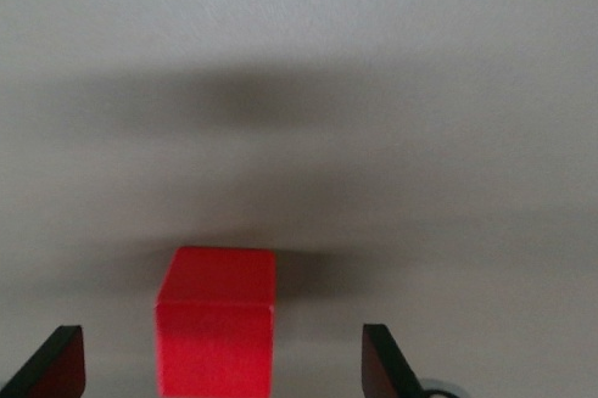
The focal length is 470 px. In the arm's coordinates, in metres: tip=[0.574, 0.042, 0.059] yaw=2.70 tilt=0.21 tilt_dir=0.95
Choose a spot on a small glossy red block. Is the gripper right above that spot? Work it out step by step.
Small glossy red block: pixel (216, 298)
Going straight down, the gripper lands at: (237, 239)
Gap right in the picture ≈ -0.005 m
Gap up in the picture ≈ -0.005 m
Picture right, in the arm's axes = (cos(yaw), sin(yaw)) = (cos(2.70), sin(2.70)) = (-0.904, 0.427)
Picture up, in the arm's axes = (-sin(yaw), cos(yaw)) = (-0.427, -0.904)
Move = gap right * picture right + gap up * picture up = -0.005 * (-0.904, 0.427) + (-0.005) * (-0.427, -0.904) = (0.007, 0.002) m
New position = tip + move = (0.574, 0.042) + (0.007, 0.002) = (0.581, 0.044) m
Distance to move = sqrt(0.007^2 + 0.002^2) = 0.007 m
Lined up (within 0.02 m)? 0.007 < 0.02, so yes
